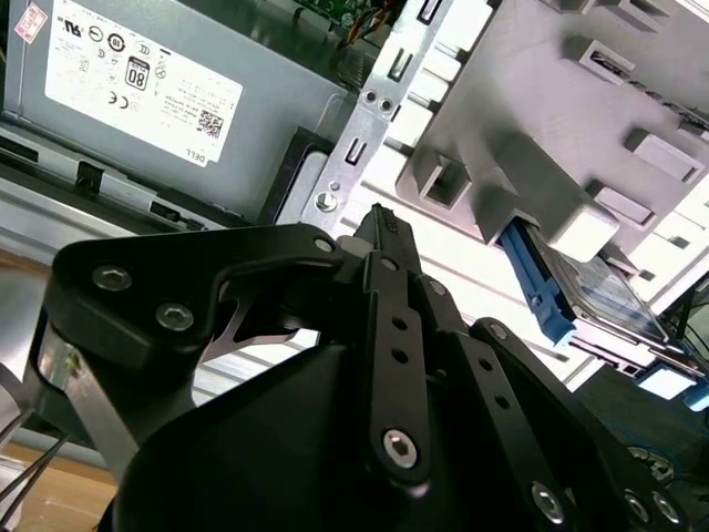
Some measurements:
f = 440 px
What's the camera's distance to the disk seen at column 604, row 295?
The camera's distance to the disk seen at column 604, row 295 comes out to 0.285 m.
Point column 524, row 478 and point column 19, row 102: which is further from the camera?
For point column 524, row 478 versus point column 19, row 102, the deeper object is point column 19, row 102.
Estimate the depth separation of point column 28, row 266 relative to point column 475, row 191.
Point column 28, row 266 is more remote from the camera than point column 475, row 191 by 0.058 m.
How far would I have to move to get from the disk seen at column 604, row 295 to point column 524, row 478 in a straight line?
Measured point to point, the disk seen at column 604, row 295 and point column 524, row 478 are 0.259 m apart.
